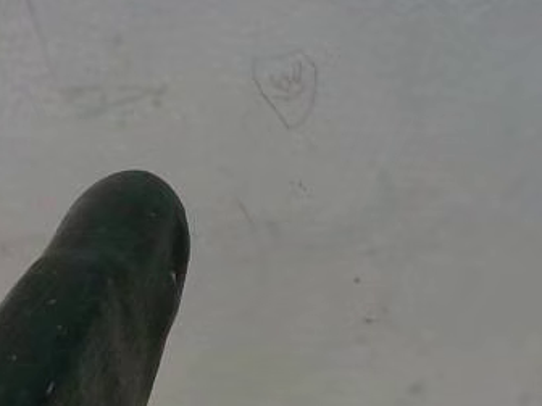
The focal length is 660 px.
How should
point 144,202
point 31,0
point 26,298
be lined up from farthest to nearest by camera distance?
point 31,0 → point 144,202 → point 26,298

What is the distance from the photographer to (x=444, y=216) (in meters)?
0.378

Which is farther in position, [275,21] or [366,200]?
[366,200]

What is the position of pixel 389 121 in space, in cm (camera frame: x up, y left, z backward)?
(4.2, -6.2, -33.6)

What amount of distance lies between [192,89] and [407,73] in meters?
0.104

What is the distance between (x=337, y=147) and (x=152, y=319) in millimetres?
265

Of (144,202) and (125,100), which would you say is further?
(125,100)

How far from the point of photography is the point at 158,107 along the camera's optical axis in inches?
12.89

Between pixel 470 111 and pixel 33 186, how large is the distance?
23.0 centimetres

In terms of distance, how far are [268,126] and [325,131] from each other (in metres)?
0.029

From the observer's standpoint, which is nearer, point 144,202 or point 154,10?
point 144,202

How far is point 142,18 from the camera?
29.7cm

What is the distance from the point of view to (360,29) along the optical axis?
302mm

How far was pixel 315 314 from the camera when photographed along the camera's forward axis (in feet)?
1.403

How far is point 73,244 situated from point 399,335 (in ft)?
1.270

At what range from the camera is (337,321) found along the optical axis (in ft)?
1.417

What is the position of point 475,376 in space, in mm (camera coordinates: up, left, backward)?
(-129, -151, -475)

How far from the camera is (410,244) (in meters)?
0.391

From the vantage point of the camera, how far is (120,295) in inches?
3.01

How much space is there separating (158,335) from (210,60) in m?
0.235

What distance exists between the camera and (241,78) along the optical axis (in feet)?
1.043

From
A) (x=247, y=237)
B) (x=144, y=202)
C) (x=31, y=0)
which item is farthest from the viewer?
(x=247, y=237)

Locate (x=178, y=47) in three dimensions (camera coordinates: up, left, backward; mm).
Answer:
(71, 42, -307)
